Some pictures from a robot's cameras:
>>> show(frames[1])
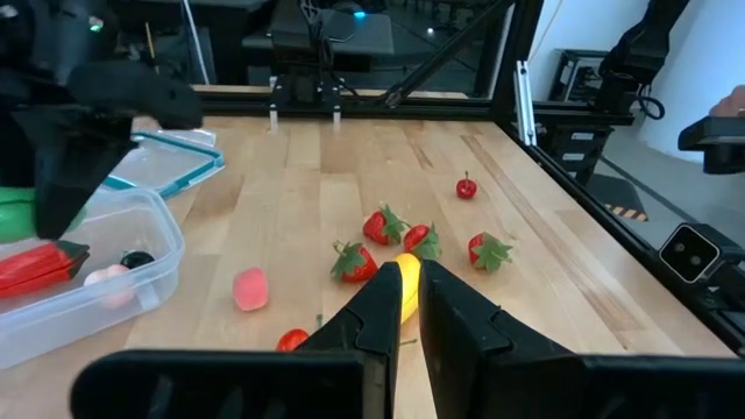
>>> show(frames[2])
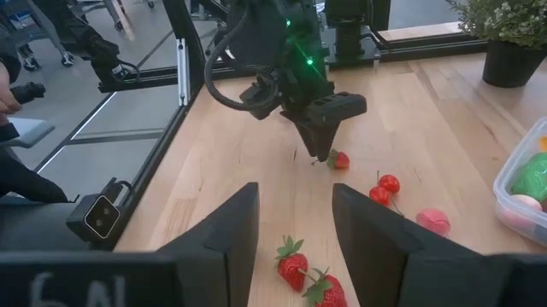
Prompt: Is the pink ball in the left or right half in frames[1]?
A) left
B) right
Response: A)

